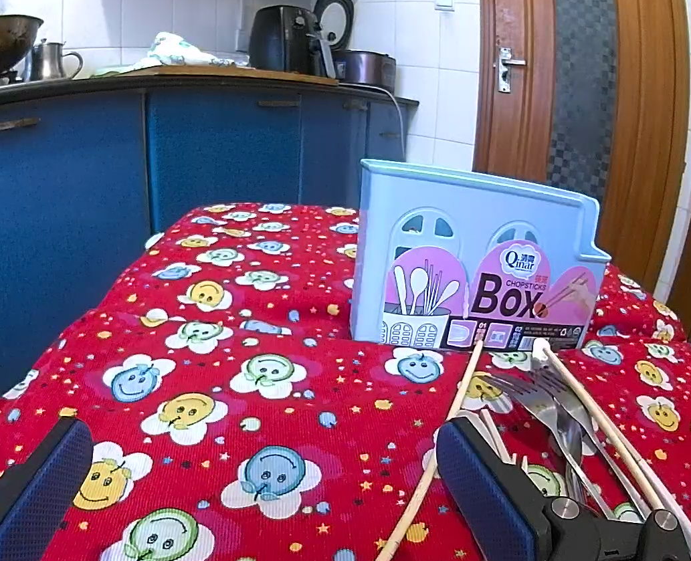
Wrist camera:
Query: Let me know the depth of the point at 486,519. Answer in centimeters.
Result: About 7.9 cm
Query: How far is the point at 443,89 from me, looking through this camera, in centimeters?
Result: About 152.3 cm
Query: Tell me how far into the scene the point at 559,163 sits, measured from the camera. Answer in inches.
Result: About 54.4 in
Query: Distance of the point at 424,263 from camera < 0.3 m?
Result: Yes
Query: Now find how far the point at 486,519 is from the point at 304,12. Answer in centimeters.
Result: About 143.6 cm
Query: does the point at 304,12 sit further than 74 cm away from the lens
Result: Yes
